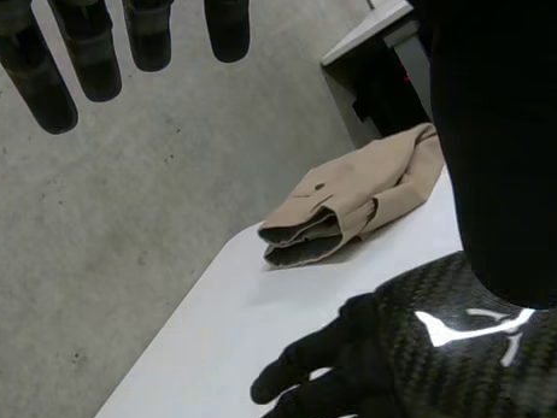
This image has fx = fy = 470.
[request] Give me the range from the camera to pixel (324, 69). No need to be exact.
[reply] Somewhere near 177cm.
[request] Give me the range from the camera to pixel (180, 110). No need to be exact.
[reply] Somewhere near 103cm.
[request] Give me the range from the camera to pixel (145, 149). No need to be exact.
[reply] Somewhere near 90cm.
